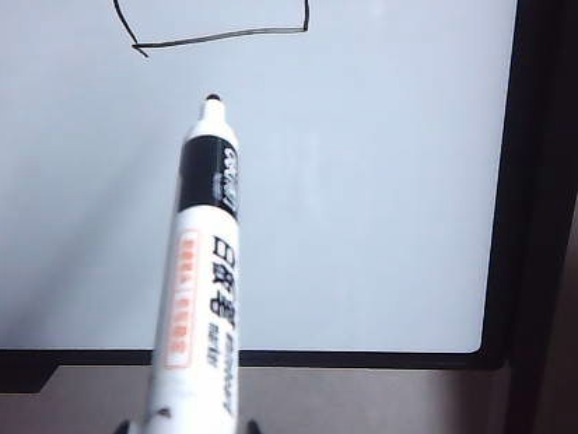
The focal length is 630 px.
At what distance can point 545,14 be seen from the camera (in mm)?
302

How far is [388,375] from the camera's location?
1.311 m

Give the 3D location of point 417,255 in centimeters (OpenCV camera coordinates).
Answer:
(8.0, 2.4, 40.2)

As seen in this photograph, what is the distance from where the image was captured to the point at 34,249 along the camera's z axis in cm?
42.1

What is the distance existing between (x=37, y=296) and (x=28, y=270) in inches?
0.96

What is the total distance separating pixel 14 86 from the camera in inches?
13.63

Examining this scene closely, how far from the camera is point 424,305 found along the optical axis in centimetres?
42.8

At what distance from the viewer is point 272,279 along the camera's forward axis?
0.423 m

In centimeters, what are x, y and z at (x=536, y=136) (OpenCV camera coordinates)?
(12.7, -4.2, 33.7)

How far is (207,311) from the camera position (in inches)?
4.35

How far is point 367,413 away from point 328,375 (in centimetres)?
11.7

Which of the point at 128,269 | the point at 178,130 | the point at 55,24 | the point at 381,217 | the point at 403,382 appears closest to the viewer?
the point at 55,24

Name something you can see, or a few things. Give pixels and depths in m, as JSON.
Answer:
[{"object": "marker pen", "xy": [202, 317], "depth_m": 0.109}]

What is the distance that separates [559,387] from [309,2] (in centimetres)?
113.4

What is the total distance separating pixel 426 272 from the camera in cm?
41.0

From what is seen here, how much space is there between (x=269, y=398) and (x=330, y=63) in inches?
41.95

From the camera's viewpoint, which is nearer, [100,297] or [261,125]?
[261,125]

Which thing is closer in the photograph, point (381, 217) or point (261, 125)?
point (261, 125)
